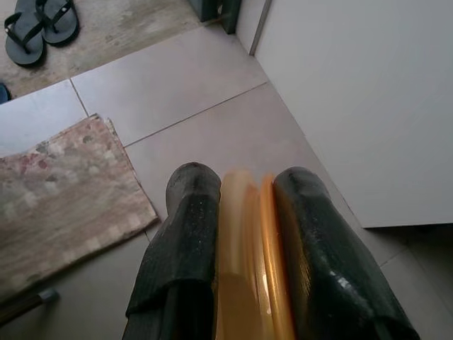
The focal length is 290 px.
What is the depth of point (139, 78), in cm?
80.4
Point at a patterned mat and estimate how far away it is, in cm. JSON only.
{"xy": [64, 192], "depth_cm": 70.1}
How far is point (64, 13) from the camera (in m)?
0.86
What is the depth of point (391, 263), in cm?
81.0
